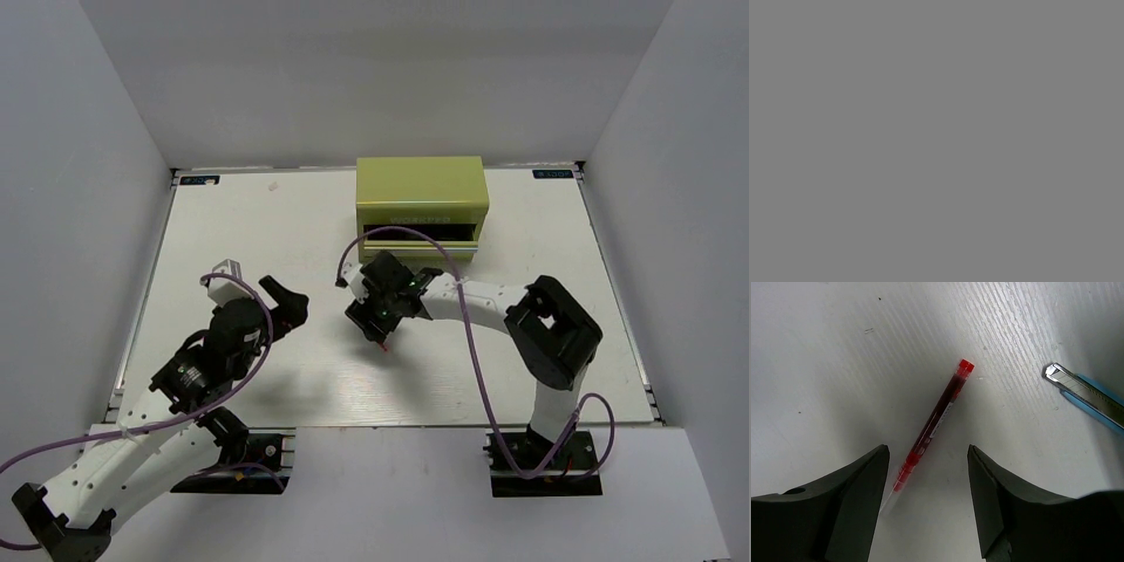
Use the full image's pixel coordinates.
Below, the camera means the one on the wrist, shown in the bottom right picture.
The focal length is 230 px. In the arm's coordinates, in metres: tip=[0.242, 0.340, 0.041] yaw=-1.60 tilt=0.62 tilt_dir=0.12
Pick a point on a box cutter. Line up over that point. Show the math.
Box cutter: at (1092, 397)
Where the gripper would land: (932, 441)
Offset right in the image ≈ 0.105 m
Offset up in the image ≈ 0.035 m
Image right, in the arm's axes = (cos(yaw), sin(yaw)) = (cos(-1.60), sin(-1.60)) = (-0.029, -1.000)
Image up, in the arm's axes = (-sin(yaw), cos(yaw)) = (1.000, -0.029)
Move = offset right × image right + offset up × image up = 0.105 × (-0.029, -1.000) + 0.035 × (1.000, -0.029) = (0.032, -0.106) m
New position = tip + move = (0.242, 0.340) + (0.032, -0.106) = (0.274, 0.234) m
Length of the move = √(0.032² + (-0.106)²) = 0.111 m
Already lined up (within 0.02 m)? 0.111 ≥ 0.02, so no
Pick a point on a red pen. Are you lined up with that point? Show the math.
Red pen: at (932, 423)
Where the gripper would land: (932, 441)
Offset right in the image ≈ 0.000 m
Offset up in the image ≈ 0.013 m
Image right, in the arm's axes = (cos(yaw), sin(yaw)) = (cos(-1.60), sin(-1.60)) = (-0.029, -1.000)
Image up, in the arm's axes = (-sin(yaw), cos(yaw)) = (1.000, -0.029)
Move = offset right × image right + offset up × image up = 0.000 × (-0.029, -1.000) + 0.013 × (1.000, -0.029) = (0.013, 0.000) m
New position = tip + move = (0.242, 0.340) + (0.013, 0.000) = (0.255, 0.340) m
Length of the move = √(0.013² + 0.000²) = 0.013 m
Lined up (within 0.02 m)? 0.013 < 0.02, so yes
